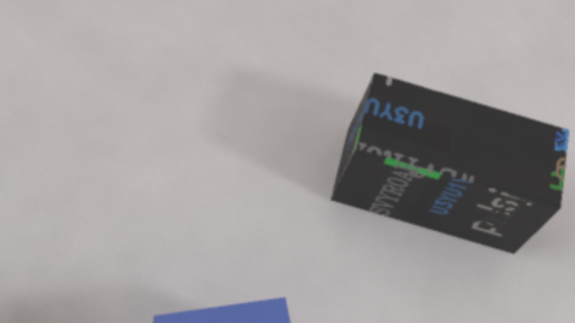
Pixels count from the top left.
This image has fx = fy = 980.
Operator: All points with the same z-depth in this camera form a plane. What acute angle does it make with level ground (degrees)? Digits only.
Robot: 28
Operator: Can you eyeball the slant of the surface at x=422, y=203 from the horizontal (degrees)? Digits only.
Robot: 90
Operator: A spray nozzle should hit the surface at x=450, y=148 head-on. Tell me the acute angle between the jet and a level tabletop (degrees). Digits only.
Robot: 90
